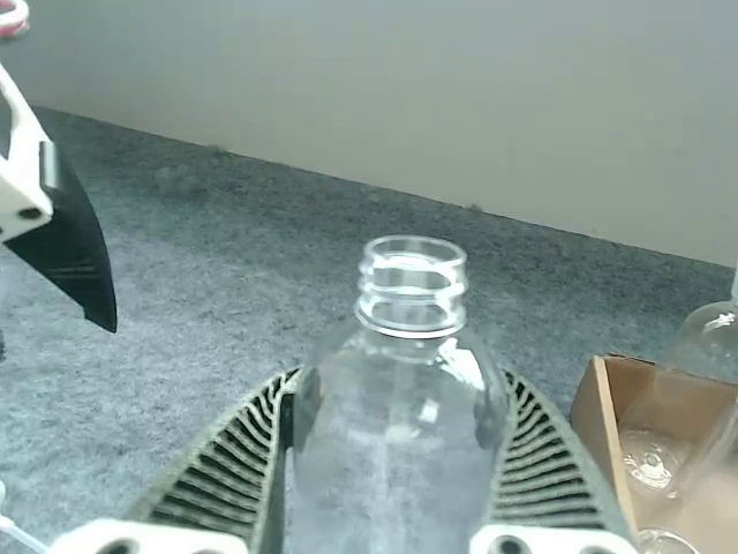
Looking at this photo, would you say pixel [174, 32] is nearer to the camera than pixel [662, 29]? Reply YES or NO.
NO
Is the plain pale wall at [462, 94] less than 88 cm from the camera? Reply YES or NO.
YES
pixel [564, 19] further than 20 cm from cam
Reply YES or NO.
YES
how far away is pixel [584, 369] from the camera in this shot
Somewhere near 31.8 cm.
Quick one: pixel [668, 226] nearer the lens than pixel [150, 225]? Reply YES or NO.
NO
